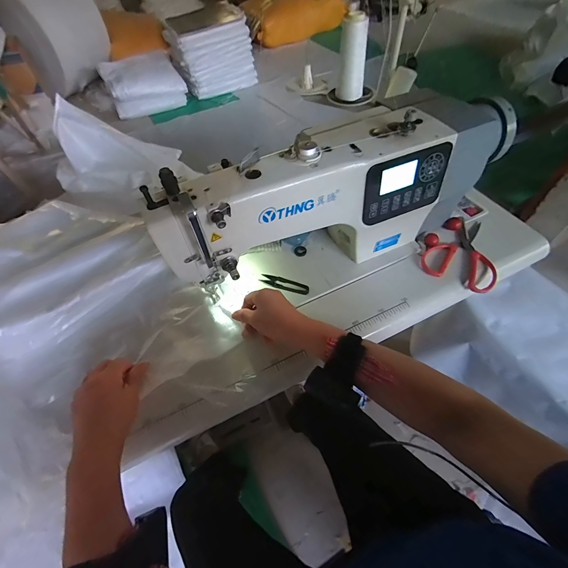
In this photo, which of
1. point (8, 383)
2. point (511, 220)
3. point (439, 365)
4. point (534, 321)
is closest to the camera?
point (8, 383)

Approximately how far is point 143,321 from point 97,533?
0.995ft

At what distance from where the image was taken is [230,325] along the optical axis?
1.705 feet

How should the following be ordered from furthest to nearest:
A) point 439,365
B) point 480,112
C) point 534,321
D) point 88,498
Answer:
1. point 439,365
2. point 534,321
3. point 480,112
4. point 88,498

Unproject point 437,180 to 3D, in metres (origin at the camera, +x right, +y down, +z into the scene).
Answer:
(0.254, -0.171, 0.500)

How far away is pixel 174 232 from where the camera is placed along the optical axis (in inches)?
14.84

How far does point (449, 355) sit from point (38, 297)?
3.108 feet

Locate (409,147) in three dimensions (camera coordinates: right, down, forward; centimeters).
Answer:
(18.8, -20.5, 45.3)

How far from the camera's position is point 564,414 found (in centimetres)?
64.3

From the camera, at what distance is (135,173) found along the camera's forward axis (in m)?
1.091

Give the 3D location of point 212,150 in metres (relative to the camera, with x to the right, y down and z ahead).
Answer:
(-0.593, -1.114, 2.516)

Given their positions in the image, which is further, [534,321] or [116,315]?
[534,321]

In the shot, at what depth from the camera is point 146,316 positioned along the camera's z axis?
1.781 feet

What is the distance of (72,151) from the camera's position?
105.0 cm

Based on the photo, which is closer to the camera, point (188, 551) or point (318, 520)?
point (188, 551)

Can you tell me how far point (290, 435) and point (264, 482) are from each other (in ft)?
0.593

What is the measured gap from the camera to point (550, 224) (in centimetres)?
133.7

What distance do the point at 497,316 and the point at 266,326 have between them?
2.099 feet

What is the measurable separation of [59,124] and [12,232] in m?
0.599

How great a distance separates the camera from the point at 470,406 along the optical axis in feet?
1.115

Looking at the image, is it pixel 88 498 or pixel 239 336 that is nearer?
pixel 88 498

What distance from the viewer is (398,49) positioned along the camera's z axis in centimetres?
69.1

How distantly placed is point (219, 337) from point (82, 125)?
1005 mm
